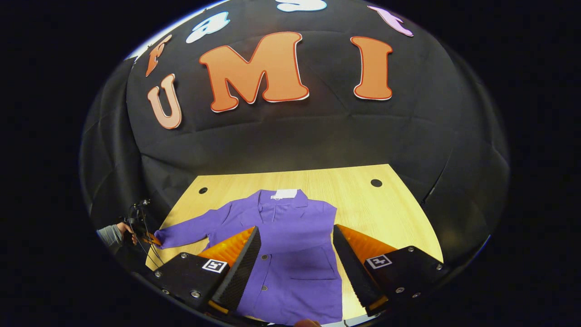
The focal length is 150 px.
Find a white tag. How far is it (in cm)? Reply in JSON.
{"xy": [283, 193], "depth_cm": 58.4}
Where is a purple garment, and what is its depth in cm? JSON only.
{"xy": [299, 214], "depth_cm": 47.5}
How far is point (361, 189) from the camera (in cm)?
55.4
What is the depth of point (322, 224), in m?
0.417
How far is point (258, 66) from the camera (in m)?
0.346
